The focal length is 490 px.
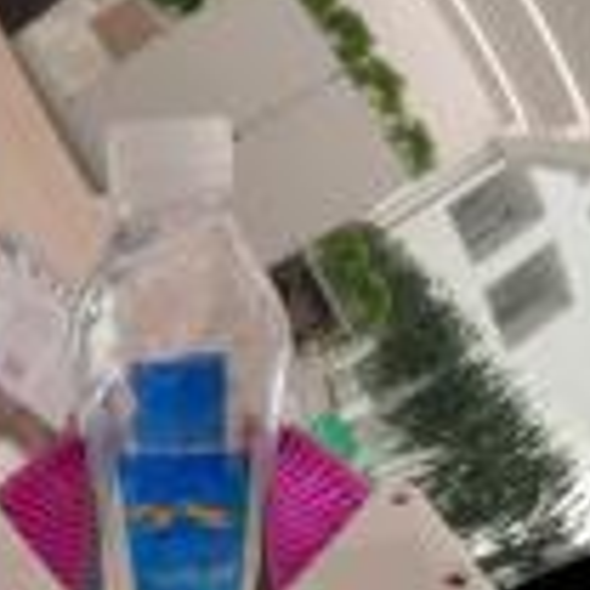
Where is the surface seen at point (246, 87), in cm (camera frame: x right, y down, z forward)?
(-25.7, -122.7, 276.8)

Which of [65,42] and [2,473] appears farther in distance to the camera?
[65,42]

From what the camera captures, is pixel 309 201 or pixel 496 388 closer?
pixel 309 201

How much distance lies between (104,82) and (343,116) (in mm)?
1480

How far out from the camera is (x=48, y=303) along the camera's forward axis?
57.8 centimetres

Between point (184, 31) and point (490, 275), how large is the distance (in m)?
5.611

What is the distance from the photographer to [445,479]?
10.856 feet

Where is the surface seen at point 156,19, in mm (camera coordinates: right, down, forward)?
(-845, -1779, 2766)

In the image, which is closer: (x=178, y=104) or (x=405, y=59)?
(x=178, y=104)

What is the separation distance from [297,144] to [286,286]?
1.127m

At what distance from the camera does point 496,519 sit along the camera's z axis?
277.3 cm

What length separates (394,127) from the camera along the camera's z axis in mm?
3117

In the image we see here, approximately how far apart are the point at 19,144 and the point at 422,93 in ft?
24.110

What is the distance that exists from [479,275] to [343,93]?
15.505 ft

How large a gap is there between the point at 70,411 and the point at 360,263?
2.928 m

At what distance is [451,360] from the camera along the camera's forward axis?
4.177m

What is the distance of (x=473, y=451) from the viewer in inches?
130.74

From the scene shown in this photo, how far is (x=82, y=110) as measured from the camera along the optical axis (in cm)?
265.4

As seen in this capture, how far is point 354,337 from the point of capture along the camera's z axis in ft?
11.615

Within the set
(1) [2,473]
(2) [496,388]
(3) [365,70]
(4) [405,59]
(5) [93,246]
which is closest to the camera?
(1) [2,473]

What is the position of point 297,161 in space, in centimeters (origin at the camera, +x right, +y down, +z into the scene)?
(3.2, -79.8, 293.1)

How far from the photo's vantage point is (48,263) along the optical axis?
25.00 inches

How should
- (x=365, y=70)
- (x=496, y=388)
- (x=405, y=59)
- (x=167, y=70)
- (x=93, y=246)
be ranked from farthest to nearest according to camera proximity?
(x=405, y=59) → (x=496, y=388) → (x=365, y=70) → (x=167, y=70) → (x=93, y=246)
